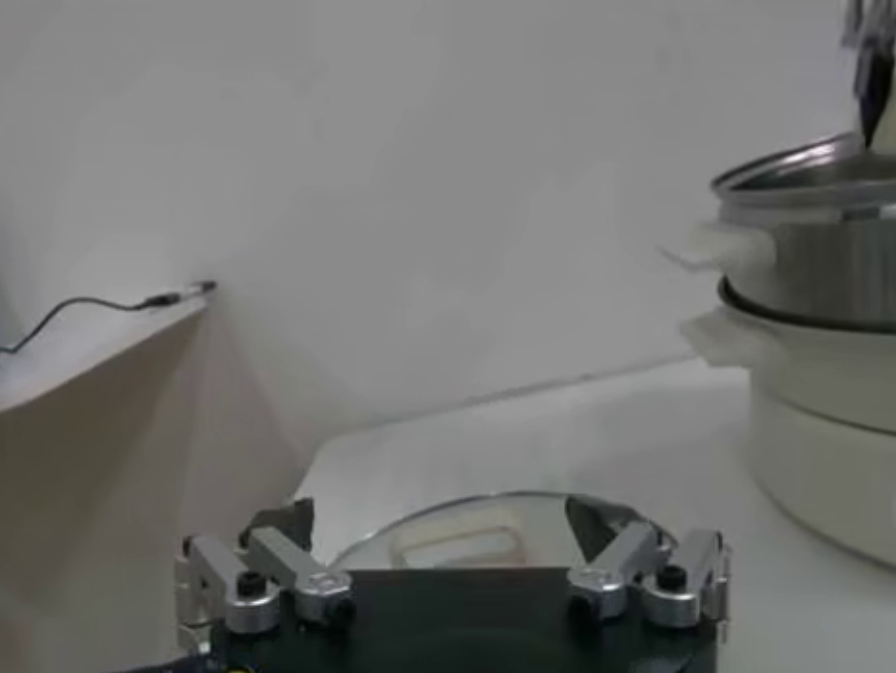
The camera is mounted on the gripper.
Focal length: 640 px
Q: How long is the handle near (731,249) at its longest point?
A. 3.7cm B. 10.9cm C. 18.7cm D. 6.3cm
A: D
